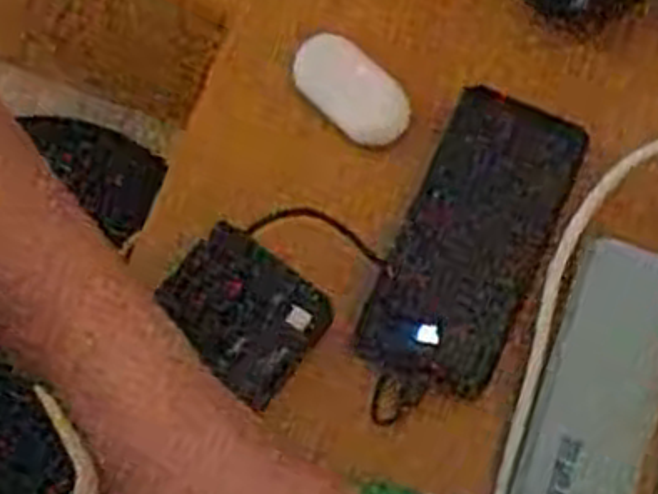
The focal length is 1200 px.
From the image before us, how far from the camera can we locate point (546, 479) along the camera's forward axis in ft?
1.87

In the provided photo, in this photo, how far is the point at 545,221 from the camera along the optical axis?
62.1 cm

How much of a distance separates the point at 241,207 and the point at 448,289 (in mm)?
113

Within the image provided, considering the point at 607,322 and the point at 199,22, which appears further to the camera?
the point at 199,22

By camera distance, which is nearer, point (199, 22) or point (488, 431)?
point (488, 431)

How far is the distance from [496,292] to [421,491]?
0.362 feet

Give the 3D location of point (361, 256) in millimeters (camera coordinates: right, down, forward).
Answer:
(17, 5, 616)

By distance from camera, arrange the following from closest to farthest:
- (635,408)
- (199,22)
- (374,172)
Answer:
(635,408) → (374,172) → (199,22)

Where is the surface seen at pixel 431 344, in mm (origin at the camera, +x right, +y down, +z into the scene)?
(52, 49, 603)

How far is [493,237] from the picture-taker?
0.62m

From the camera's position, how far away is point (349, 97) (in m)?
0.65

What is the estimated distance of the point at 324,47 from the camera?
2.166ft

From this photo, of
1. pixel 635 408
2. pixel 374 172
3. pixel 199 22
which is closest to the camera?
pixel 635 408

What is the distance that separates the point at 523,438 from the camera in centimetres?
58.0

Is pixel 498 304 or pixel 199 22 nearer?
pixel 498 304

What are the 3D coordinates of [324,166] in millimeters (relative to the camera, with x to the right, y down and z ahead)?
(-2, -42, 637)

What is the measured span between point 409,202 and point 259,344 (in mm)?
112

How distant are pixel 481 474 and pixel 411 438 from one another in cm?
3.9

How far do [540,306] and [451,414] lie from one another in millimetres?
73

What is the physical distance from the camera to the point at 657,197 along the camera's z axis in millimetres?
605

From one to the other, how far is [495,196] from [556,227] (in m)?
0.04

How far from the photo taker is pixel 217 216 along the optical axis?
0.62m

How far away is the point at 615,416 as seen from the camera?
576 millimetres
